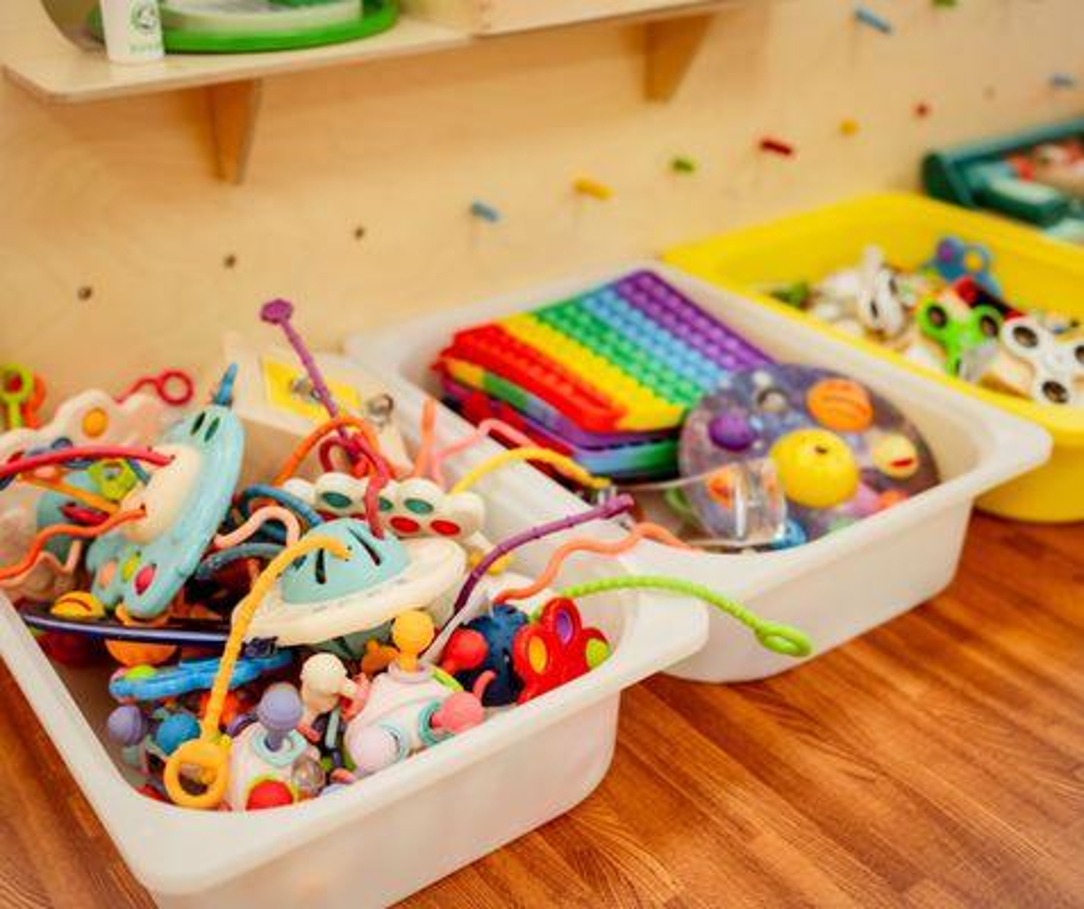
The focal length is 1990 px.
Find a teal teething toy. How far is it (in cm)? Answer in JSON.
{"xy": [171, 516], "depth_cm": 96.4}
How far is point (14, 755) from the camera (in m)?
1.009
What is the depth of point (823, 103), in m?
1.383
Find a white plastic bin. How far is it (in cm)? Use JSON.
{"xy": [812, 569], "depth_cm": 102.3}
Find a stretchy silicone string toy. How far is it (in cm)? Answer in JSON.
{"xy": [210, 735], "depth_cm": 89.6}
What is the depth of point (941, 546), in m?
1.113
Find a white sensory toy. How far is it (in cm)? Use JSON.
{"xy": [357, 585], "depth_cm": 94.0}
